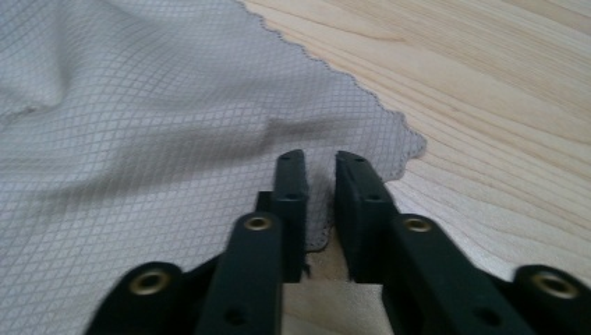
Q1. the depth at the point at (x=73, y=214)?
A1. About 9.5 cm from the camera.

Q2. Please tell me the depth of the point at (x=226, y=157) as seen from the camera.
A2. Somewhere near 10.5 cm.

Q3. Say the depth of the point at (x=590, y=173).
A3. I'd say 11.8 cm.

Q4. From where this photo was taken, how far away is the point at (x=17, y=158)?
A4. It's 10.2 cm away.

